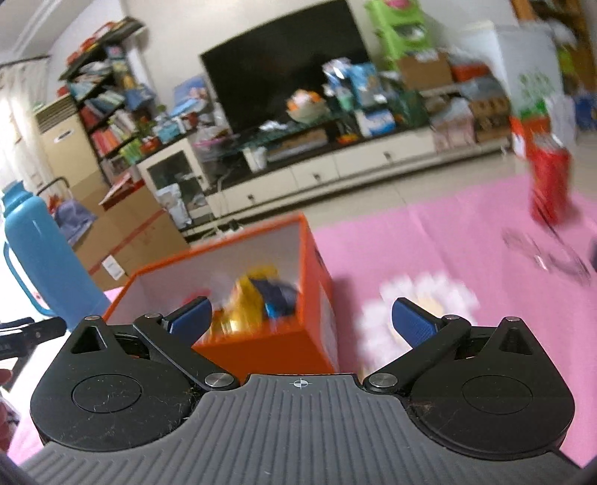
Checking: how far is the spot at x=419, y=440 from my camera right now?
About 3.8 cm from the camera.
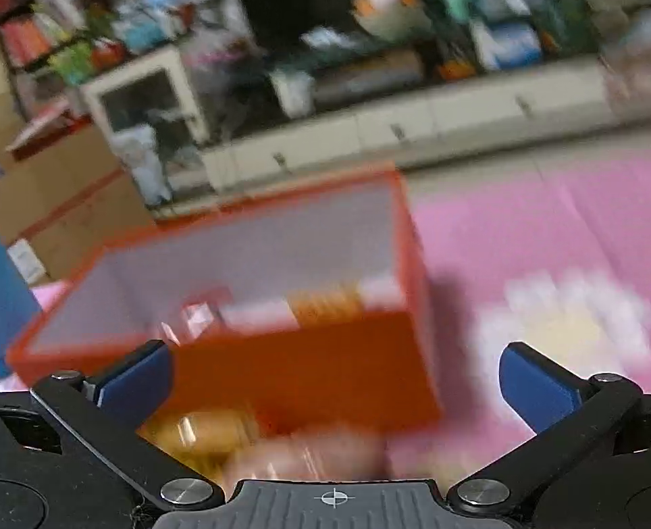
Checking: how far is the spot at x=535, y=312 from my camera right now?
About 34.5 cm from the camera.
